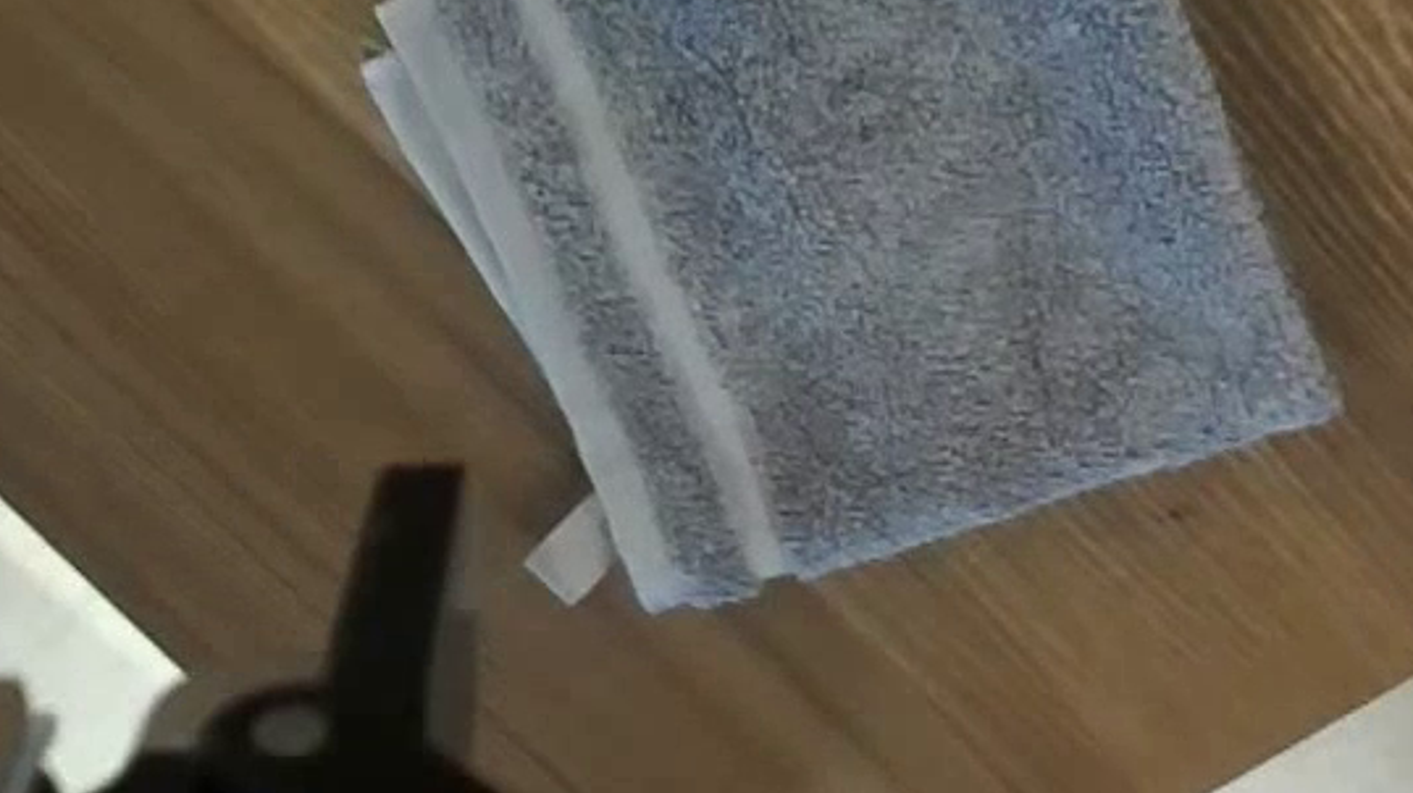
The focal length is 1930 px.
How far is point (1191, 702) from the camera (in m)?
0.50
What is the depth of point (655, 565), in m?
0.49
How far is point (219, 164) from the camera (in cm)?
50.9
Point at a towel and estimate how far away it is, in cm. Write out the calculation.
Location: (797, 101)
Edges: (502, 306), (1197, 51)
Size in the image = √((1197 - 502)² + (306 - 51)²) = 740 px
Physical size ≈ 17.5 cm
Distance = focal length · physical size / size in the image = 1930 · 17.5 / 740 = 45.6 cm
